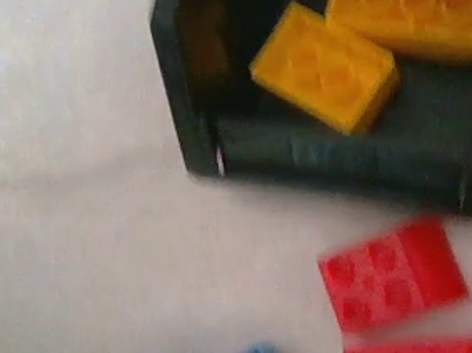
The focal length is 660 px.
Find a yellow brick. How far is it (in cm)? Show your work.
Position in the image: (316, 65)
Opposite edges: (271, 37), (384, 103)
Size in the image = sqrt((384 - 271)^2 + (103 - 37)^2) = 131 px
Physical size ≈ 5.2 cm
Depth = focal length * physical size / size in the image = 660 * 5.2 / 131 = 26.2 cm
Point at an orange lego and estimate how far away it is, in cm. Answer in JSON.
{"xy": [442, 24], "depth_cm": 23.7}
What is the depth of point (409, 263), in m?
0.235
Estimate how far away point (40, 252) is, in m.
0.309
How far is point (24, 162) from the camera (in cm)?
32.0
